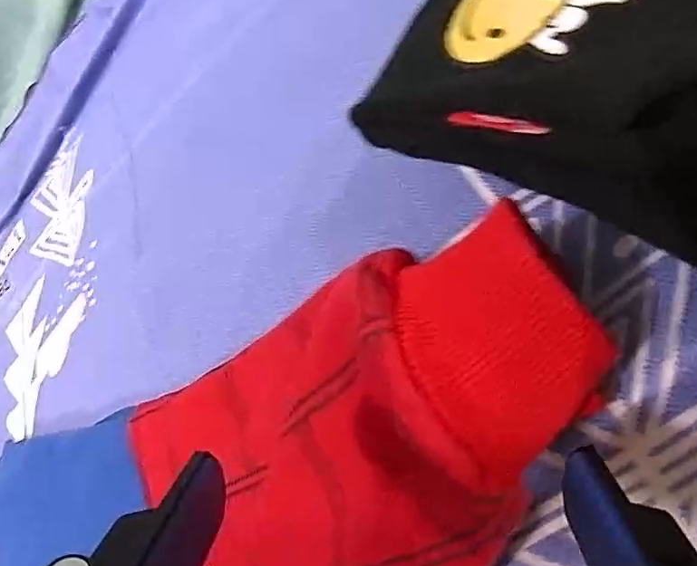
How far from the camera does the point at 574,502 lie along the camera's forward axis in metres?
0.101

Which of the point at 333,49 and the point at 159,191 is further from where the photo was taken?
the point at 159,191

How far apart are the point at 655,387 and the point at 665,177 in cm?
6.9

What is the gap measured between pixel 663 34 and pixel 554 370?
8.1 centimetres

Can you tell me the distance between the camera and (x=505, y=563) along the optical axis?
12.9 cm

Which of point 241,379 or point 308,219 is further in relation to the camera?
point 308,219

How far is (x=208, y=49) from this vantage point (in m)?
0.403

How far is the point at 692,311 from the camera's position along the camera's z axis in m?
0.133

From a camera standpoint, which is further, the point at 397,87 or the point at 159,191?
the point at 159,191

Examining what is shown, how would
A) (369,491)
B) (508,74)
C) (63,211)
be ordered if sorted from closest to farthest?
(508,74) → (369,491) → (63,211)

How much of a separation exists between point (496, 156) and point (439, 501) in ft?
0.298

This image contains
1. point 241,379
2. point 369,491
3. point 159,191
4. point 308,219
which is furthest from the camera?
point 159,191

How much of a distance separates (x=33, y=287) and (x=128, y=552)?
48.7 cm

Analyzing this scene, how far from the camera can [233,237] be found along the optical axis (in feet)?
0.970

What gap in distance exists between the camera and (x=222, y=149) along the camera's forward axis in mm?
337

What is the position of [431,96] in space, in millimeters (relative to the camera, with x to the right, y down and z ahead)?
(21, -49, 140)

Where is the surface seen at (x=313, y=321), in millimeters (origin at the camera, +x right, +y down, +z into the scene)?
(-13, 14, 202)

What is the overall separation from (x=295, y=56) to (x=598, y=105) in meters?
0.270

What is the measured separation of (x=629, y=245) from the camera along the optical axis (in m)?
0.158

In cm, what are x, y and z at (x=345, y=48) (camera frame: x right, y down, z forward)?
(-0.3, -13.4, 30.0)

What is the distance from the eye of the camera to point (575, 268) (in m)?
0.168

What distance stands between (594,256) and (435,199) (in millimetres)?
73

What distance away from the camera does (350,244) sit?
0.778 ft
